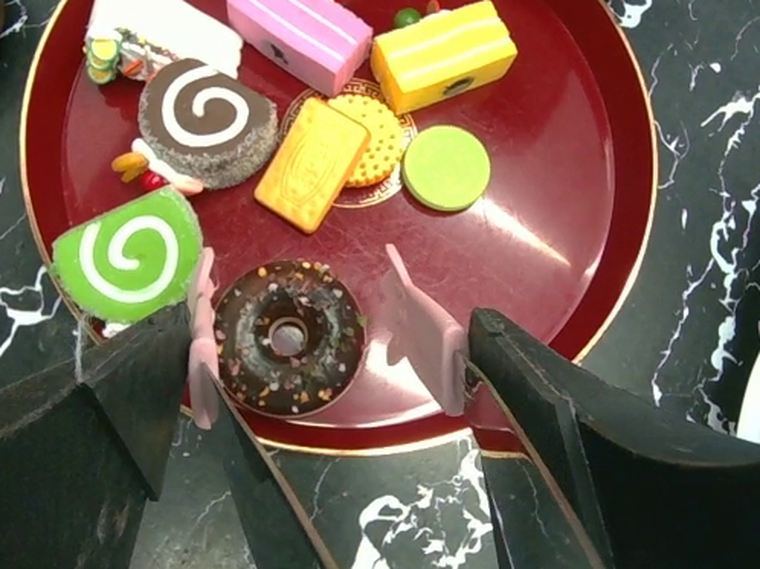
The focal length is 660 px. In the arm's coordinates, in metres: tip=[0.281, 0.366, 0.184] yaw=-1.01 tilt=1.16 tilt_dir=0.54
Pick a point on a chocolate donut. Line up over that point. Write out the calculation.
Chocolate donut: pixel (287, 322)
Spot straight below the gripper: (315, 377)
Error right in the picture ≈ -0.012 m
Error up in the picture ≈ 0.024 m
Picture right, in the arm's axes = (cos(yaw), sin(yaw)) = (cos(-1.01), sin(-1.01)) = (0.532, -0.847)
Picture up, in the arm's axes = (-sin(yaw), cos(yaw)) = (0.847, 0.532)
Move = error right * picture right + error up * picture up = -0.012 * (0.532, -0.847) + 0.024 * (0.847, 0.532) = (0.014, 0.023) m
Goal = tip + move = (0.281, 0.366) + (0.014, 0.023) = (0.295, 0.389) m
Distance to move = sqrt(0.014^2 + 0.023^2) = 0.027 m
Lined up already (within 0.02 m)? 0.027 >= 0.02, so no
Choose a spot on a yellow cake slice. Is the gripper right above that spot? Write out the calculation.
Yellow cake slice: pixel (440, 57)
Spot straight below the gripper: (315, 377)
Error right in the picture ≈ 0.059 m
Error up in the picture ≈ 0.153 m
Picture right, in the arm's axes = (cos(yaw), sin(yaw)) = (cos(-1.01), sin(-1.01)) = (0.532, -0.847)
Picture up, in the arm's axes = (-sin(yaw), cos(yaw)) = (0.847, 0.532)
Move = error right * picture right + error up * picture up = 0.059 * (0.532, -0.847) + 0.153 * (0.847, 0.532) = (0.161, 0.031) m
Goal = tip + move = (0.281, 0.366) + (0.161, 0.031) = (0.442, 0.397) m
Distance to move = sqrt(0.161^2 + 0.031^2) = 0.164 m
Lined up (within 0.02 m)? 0.164 >= 0.02, so no
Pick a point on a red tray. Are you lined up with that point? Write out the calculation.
Red tray: pixel (534, 255)
Spot straight below the gripper: (315, 377)
Error right in the picture ≈ 0.110 m
Error up in the picture ≈ 0.063 m
Picture right, in the arm's axes = (cos(yaw), sin(yaw)) = (cos(-1.01), sin(-1.01)) = (0.532, -0.847)
Picture up, in the arm's axes = (-sin(yaw), cos(yaw)) = (0.847, 0.532)
Move = error right * picture right + error up * picture up = 0.110 * (0.532, -0.847) + 0.063 * (0.847, 0.532) = (0.112, -0.060) m
Goal = tip + move = (0.281, 0.366) + (0.112, -0.060) = (0.393, 0.306) m
Distance to move = sqrt(0.112^2 + (-0.060)^2) = 0.127 m
Lined up (within 0.02 m)? 0.127 >= 0.02, so no
